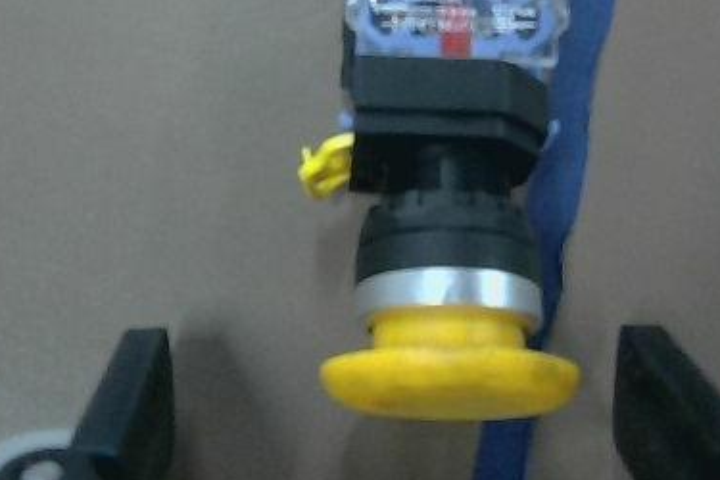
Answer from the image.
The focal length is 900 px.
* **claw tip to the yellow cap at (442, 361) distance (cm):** 3
